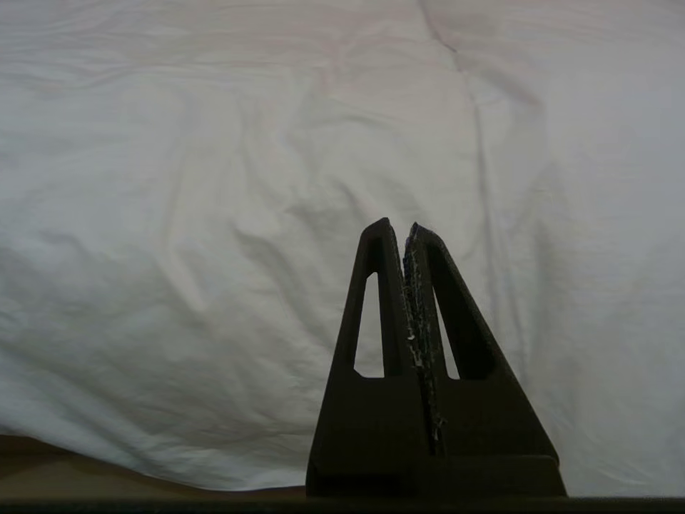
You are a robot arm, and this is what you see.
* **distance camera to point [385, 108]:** 49 cm.
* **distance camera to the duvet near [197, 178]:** 46 cm.
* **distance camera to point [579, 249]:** 38 cm.
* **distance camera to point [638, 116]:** 41 cm.
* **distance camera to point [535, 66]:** 47 cm.
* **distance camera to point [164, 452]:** 53 cm.
